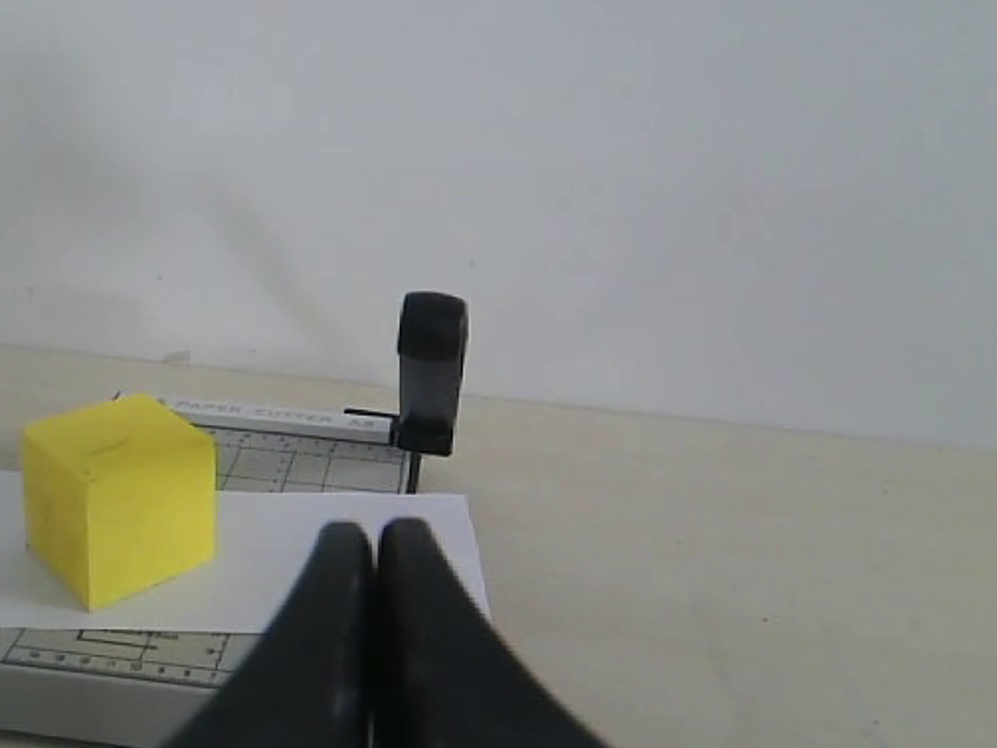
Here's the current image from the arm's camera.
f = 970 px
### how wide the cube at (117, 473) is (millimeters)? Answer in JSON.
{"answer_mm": 87}

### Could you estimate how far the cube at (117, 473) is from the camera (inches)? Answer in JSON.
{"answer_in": 15.5}

